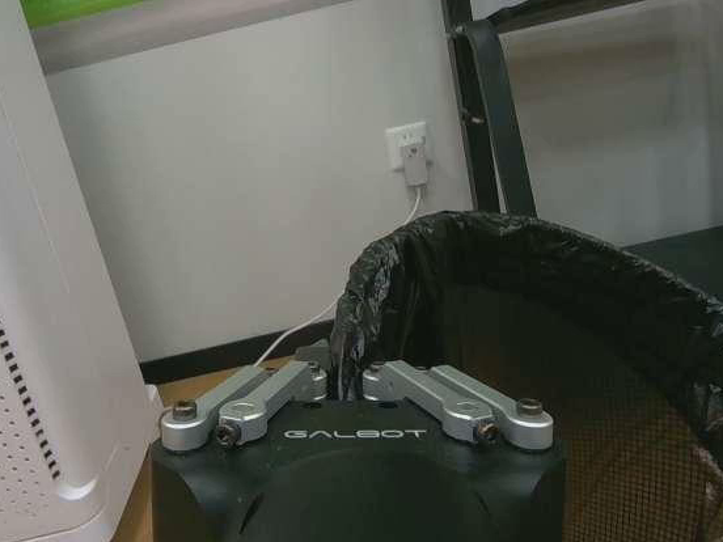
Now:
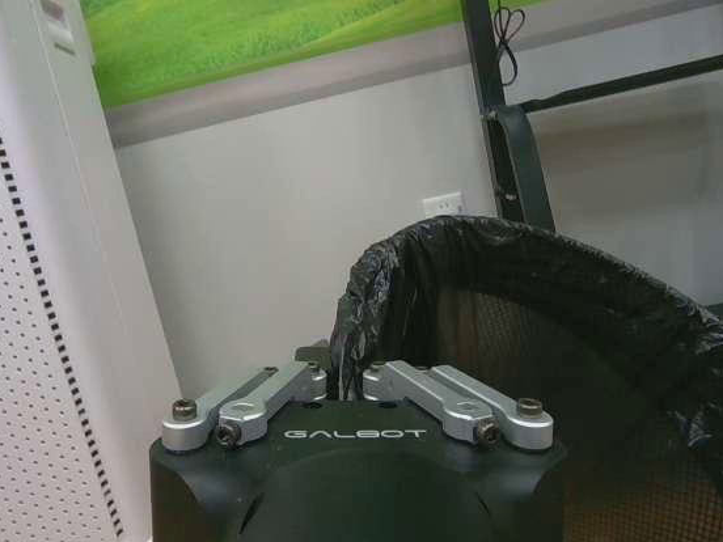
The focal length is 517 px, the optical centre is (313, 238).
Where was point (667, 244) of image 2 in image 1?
[633, 175]
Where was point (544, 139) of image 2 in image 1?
[514, 63]
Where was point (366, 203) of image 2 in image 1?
[326, 134]
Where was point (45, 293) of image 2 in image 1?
out of view
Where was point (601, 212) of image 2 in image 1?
[570, 143]
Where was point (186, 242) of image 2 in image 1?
[133, 179]
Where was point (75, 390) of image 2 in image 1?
out of view
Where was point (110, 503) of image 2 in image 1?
[45, 446]
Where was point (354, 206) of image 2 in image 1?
[314, 137]
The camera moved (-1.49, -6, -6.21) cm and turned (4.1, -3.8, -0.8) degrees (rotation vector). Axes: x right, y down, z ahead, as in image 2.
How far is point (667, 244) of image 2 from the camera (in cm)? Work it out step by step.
In image 1: (633, 175)
Lens distortion: small
Corrected for the turn = (633, 175) rotated by (-4.1, 3.8, 0.8) degrees = (681, 215)
Disparity in y = 215 - 244 = -29 px
Pixels from centre = 215 - 238 = -23 px
Depth = (focal length * move down - pixels from centre * move ahead) / disparity = (517 * (-6) - (-23) * (-6.21)) / (-29) = (-3102 - 142.83) / (-29) = -3244.83 / (-29) = 111.9 cm
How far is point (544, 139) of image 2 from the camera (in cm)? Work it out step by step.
In image 1: (514, 63)
Lens distortion: small
Corrected for the turn = (514, 63) rotated by (-4.1, 3.8, 0.8) degrees = (552, 102)
Disparity in y = 102 - 139 = -37 px
Pixels from centre = 102 - 238 = -136 px
Depth = (focal length * move down - pixels from centre * move ahead) / disparity = (517 * (-6) - (-136) * (-6.21)) / (-37) = (-3102 - 844.56) / (-37) = -3946.56 / (-37) = 106.7 cm
